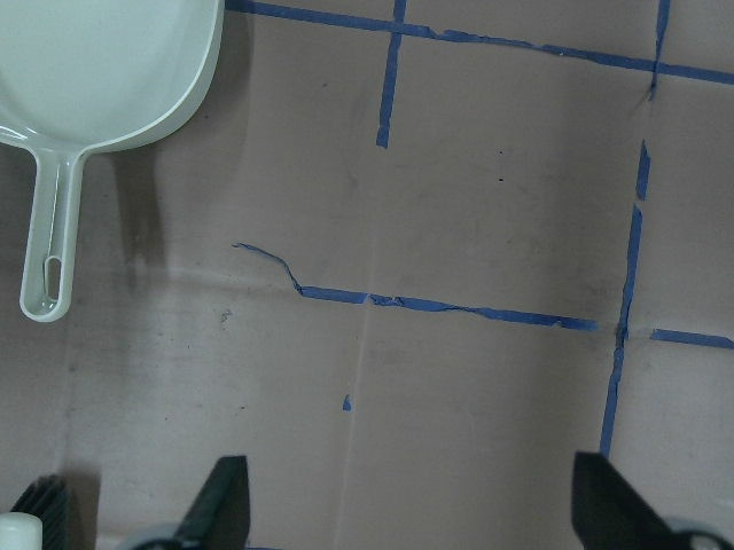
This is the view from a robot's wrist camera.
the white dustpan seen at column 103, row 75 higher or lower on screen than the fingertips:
higher
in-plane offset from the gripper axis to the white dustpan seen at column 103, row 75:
9.5 inches left and 7.7 inches up
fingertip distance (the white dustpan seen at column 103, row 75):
17.5 inches
